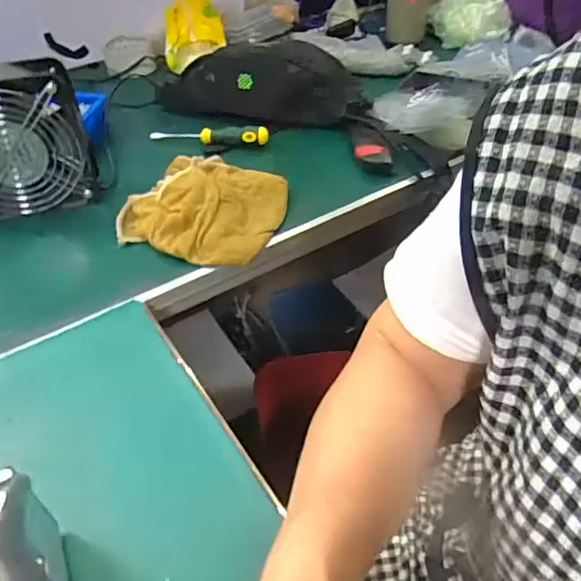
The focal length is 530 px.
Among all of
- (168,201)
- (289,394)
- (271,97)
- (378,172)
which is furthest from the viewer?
(289,394)

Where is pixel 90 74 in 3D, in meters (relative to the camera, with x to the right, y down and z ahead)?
(-0.344, -0.371, 0.918)

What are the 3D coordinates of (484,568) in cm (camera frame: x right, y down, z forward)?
(14.2, 20.4, 39.1)

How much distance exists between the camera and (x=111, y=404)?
1.347ft

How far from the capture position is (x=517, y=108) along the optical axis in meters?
0.242

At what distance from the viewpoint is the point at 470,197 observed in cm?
25.7

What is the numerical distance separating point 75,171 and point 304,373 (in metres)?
0.617

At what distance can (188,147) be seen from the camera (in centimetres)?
72.9

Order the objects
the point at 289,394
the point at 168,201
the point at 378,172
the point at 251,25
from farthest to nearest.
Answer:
1. the point at 289,394
2. the point at 251,25
3. the point at 378,172
4. the point at 168,201

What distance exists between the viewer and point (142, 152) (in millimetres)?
727

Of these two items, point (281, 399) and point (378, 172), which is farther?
point (281, 399)

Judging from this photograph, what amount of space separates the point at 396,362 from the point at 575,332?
0.109 meters

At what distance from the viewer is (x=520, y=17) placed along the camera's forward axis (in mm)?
865

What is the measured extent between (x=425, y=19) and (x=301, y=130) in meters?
0.389

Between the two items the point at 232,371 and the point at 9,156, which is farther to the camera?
the point at 232,371

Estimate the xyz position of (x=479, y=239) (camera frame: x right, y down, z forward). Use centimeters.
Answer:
(8.9, -2.4, 25.1)

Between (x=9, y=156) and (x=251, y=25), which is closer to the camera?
(x=9, y=156)

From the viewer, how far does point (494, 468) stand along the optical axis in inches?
12.27

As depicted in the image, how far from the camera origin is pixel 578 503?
240 millimetres

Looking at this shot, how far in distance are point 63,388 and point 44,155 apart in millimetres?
279

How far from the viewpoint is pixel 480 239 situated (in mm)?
250

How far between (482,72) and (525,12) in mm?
171

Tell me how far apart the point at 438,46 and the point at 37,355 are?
811mm
